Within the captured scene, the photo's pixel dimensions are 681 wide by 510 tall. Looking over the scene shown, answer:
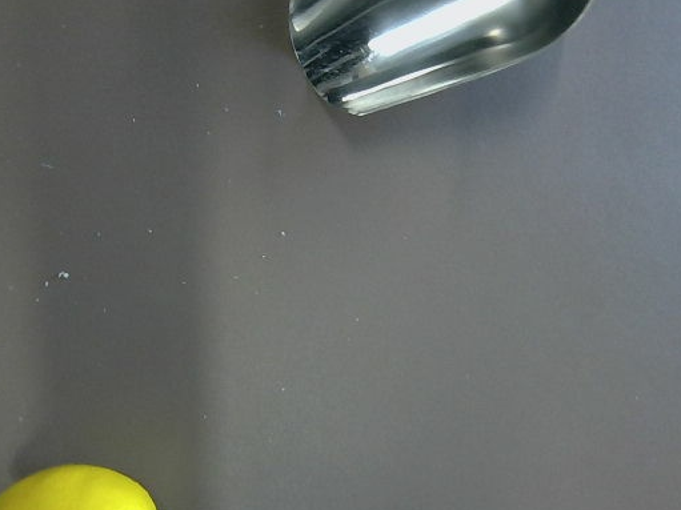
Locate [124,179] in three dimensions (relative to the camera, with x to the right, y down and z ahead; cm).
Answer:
(-11.3, -4.0, 32.0)

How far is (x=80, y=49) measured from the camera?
1.015 ft

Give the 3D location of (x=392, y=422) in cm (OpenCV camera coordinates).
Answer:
(2.9, 9.5, 34.8)

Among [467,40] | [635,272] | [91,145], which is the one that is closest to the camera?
[467,40]

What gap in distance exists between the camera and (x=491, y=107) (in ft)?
1.064

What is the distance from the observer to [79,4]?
1.004 feet

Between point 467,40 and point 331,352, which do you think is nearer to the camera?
point 467,40

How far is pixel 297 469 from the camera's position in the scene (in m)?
0.349

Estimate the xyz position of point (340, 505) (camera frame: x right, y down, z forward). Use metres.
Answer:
(0.000, 0.144, 0.354)

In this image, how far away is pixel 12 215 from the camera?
0.320m

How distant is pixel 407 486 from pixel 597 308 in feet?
0.483

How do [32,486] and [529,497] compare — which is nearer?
[32,486]

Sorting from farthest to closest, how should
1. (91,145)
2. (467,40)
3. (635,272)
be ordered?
1. (635,272)
2. (91,145)
3. (467,40)

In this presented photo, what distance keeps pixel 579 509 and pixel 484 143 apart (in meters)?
0.220

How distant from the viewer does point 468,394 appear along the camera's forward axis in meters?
0.348

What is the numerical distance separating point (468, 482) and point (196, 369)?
0.552 ft

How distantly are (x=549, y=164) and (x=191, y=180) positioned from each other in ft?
0.622

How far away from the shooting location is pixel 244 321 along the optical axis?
335 millimetres

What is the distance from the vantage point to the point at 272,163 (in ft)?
1.060

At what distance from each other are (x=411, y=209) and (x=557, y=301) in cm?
9.7

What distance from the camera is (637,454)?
357mm

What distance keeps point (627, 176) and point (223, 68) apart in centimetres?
22.0

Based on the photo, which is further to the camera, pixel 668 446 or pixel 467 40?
pixel 668 446
